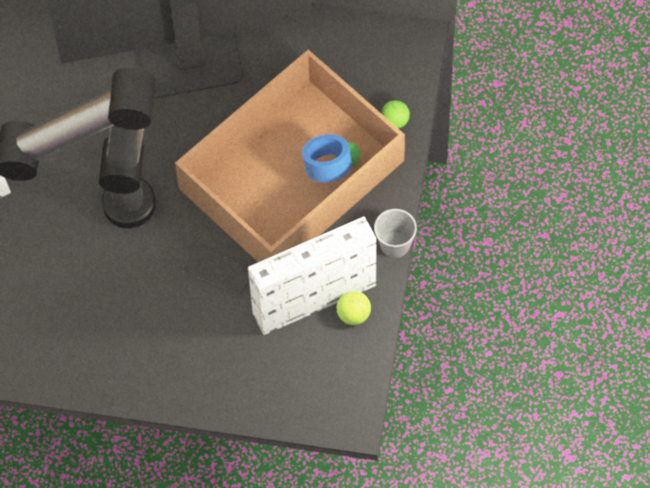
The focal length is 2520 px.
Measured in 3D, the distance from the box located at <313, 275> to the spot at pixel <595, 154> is 134 cm.
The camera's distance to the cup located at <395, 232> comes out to 548 cm.
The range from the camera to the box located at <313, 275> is 524 cm.
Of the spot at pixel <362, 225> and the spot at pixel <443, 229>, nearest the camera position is the spot at pixel <362, 225>.
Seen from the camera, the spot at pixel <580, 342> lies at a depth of 612 cm.
